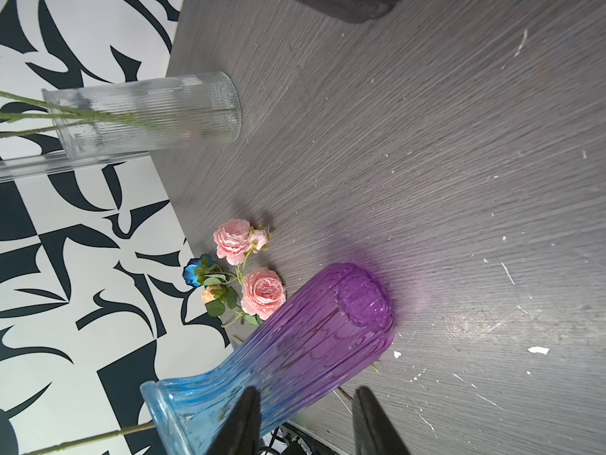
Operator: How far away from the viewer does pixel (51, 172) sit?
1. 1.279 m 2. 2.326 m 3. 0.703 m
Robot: 3.
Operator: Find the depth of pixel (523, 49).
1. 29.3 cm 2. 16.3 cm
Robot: 2.
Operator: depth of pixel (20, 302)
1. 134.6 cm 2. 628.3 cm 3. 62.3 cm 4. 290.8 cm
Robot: 3.
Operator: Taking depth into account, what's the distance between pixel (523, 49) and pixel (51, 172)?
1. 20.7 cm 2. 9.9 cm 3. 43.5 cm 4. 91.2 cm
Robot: 4.
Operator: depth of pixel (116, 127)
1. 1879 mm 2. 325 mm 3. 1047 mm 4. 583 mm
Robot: 2.
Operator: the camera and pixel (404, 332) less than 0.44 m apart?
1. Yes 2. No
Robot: 1.
